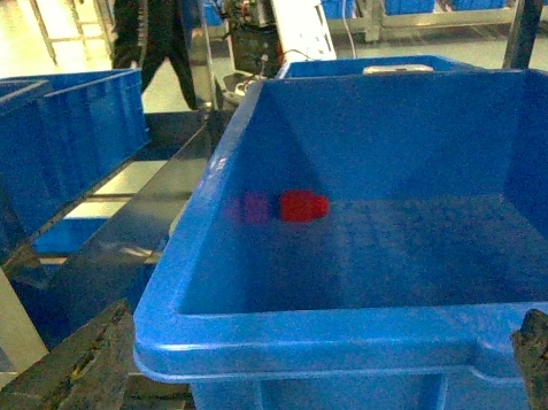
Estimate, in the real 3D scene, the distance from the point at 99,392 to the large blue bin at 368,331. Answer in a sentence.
The real-world distance between the point at 99,392 and the large blue bin at 368,331 is approximately 9.6cm.
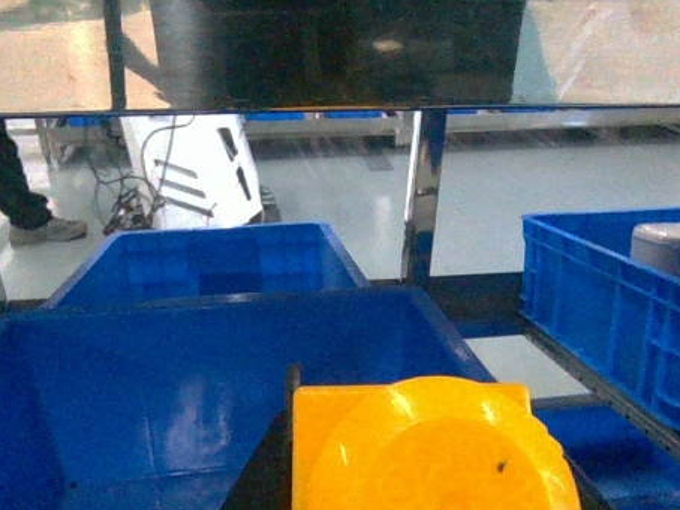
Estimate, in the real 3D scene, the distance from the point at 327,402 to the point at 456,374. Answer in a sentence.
The real-world distance between the point at 327,402 and the point at 456,374 is approximately 36.5cm.
